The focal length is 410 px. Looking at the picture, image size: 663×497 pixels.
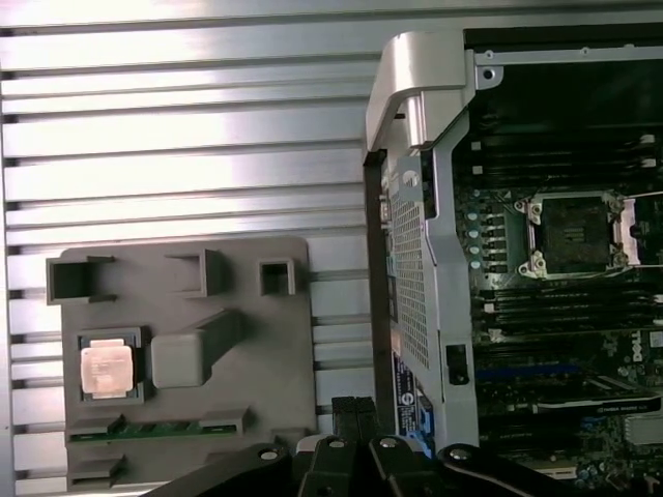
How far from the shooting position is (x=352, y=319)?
37.0 cm

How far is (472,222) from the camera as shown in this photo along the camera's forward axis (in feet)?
1.155

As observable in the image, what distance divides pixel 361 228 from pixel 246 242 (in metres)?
0.104

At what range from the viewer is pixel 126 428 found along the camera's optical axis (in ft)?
1.133

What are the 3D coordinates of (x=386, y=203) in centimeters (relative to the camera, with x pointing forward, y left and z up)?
(33.9, -4.7, 4.0)

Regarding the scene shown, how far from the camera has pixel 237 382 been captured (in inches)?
14.19

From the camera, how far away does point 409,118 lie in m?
0.215

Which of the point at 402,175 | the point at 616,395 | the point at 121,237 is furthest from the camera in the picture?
the point at 121,237

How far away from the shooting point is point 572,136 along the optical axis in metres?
0.354

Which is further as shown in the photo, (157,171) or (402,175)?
(157,171)

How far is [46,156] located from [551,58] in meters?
0.406

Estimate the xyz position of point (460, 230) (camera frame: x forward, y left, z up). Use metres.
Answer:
(0.353, -0.113, 0.019)

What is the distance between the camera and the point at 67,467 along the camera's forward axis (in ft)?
1.165

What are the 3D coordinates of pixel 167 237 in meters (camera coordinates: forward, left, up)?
(0.370, 0.146, 0.014)

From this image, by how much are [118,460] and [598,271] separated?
44.4 cm

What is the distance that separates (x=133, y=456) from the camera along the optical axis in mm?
356

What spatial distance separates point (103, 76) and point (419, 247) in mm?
334

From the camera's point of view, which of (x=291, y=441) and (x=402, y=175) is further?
(x=291, y=441)

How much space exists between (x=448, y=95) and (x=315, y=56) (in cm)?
21.2

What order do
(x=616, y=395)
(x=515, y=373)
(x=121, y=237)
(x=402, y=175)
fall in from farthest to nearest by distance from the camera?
(x=121, y=237), (x=515, y=373), (x=616, y=395), (x=402, y=175)

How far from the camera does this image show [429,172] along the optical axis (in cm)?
22.1

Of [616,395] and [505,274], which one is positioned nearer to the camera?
[616,395]

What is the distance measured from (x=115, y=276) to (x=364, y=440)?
12.33 inches
